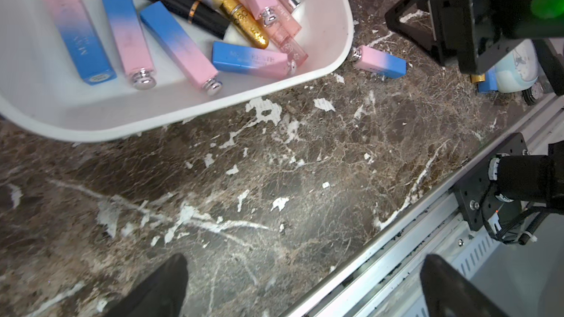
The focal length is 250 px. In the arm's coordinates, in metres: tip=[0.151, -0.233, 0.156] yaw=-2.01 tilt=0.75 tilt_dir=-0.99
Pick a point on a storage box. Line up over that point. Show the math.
Storage box: pixel (27, 80)
Spot straight below the gripper: (233, 209)
Error right in the picture ~ -0.136 m
Error up in the picture ~ 0.087 m
Picture right, in the arm's axes = (cos(yaw), sin(yaw)) = (cos(-2.01), sin(-2.01)) = (-0.425, -0.905)
Picture up, in the arm's axes = (-sin(yaw), cos(yaw)) = (0.905, -0.425)
Move = error right * picture right + error up * picture up = -0.136 * (-0.425, -0.905) + 0.087 * (0.905, -0.425) = (0.137, 0.086) m
New position = tip + move = (0.151, -0.233) + (0.137, 0.086) = (0.288, -0.147) m
Length of the move = sqrt(0.137**2 + 0.086**2) = 0.162 m
Lined up before the move (within 0.02 m)? 0.162 >= 0.02, so no
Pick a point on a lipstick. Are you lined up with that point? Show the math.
Lipstick: pixel (169, 33)
Spot straight below the gripper: (233, 209)
Error right in the picture ~ -0.060 m
Error up in the picture ~ 0.137 m
Picture right, in the arm's axes = (cos(yaw), sin(yaw)) = (cos(-2.01), sin(-2.01)) = (-0.425, -0.905)
Picture up, in the arm's axes = (-sin(yaw), cos(yaw)) = (0.905, -0.425)
Move = error right * picture right + error up * picture up = -0.060 * (-0.425, -0.905) + 0.137 * (0.905, -0.425) = (0.149, -0.004) m
New position = tip + move = (0.151, -0.233) + (0.149, -0.004) = (0.300, -0.237) m
Length of the move = sqrt(0.149**2 + (-0.004)**2) = 0.149 m
Lined up (within 0.02 m)? 0.149 >= 0.02, so no
